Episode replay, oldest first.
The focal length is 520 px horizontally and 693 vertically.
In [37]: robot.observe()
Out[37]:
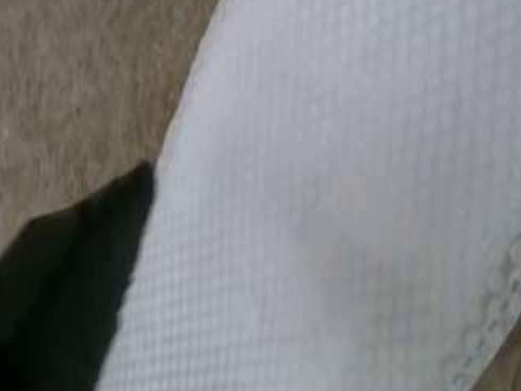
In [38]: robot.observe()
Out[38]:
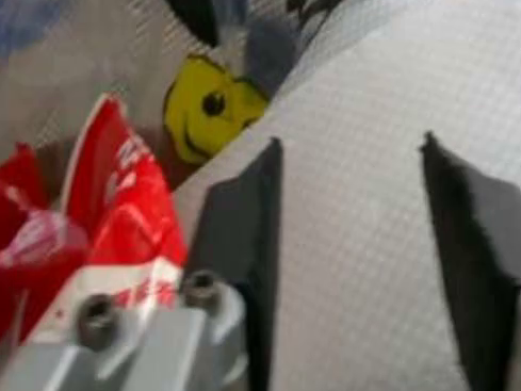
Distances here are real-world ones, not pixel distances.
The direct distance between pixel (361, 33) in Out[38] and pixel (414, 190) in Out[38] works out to 7.0 cm.
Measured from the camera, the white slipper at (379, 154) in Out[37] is 14.4 cm away.
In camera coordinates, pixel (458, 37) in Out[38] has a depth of 18.7 cm.
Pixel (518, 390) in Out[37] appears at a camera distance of 13.0 cm.
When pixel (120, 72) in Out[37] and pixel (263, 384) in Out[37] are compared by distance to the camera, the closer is pixel (263, 384) in Out[37].
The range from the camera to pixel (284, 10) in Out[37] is 16.8 cm.
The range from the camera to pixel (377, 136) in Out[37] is 14.5 cm.
